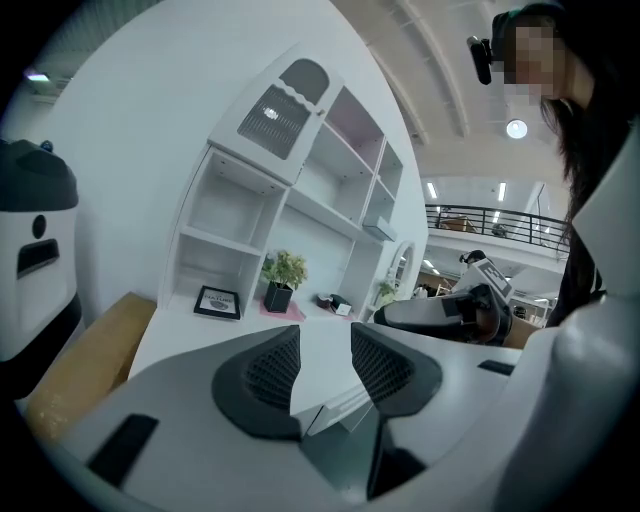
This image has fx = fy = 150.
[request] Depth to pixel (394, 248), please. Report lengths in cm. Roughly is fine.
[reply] about 156 cm
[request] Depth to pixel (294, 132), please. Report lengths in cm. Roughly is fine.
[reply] about 45 cm
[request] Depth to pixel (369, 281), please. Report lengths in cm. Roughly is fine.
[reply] about 96 cm
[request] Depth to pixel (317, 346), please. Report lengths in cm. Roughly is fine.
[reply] about 51 cm
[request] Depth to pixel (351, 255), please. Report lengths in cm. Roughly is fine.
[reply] about 112 cm
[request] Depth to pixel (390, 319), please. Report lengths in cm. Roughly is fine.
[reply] about 13 cm
